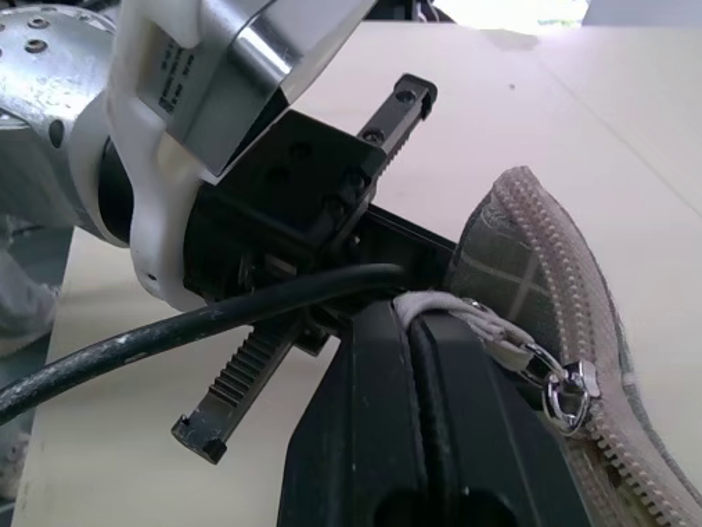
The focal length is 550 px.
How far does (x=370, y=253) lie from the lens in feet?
0.453

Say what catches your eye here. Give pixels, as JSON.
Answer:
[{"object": "pale pull cord", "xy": [452, 308]}]

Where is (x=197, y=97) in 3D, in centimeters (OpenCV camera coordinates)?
(-2.6, -2.8, 9.2)

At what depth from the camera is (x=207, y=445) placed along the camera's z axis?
0.407ft

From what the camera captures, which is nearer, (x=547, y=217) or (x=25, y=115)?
(x=547, y=217)

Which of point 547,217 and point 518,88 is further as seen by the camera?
point 518,88

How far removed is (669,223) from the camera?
13.22 inches

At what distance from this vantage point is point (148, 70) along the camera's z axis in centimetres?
9.4

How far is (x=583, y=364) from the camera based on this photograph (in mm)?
94

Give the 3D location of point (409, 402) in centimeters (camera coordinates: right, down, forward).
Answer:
(0.7, 1.7, 6.5)

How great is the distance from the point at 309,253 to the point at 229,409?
0.041 metres

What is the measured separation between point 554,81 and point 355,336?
0.482 m

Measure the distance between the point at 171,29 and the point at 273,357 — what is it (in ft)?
0.245

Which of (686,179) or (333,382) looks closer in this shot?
(333,382)

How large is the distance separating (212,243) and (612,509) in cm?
10.0

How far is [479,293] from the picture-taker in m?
0.119

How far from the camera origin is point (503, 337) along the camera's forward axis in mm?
99

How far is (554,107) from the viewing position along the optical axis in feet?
1.474
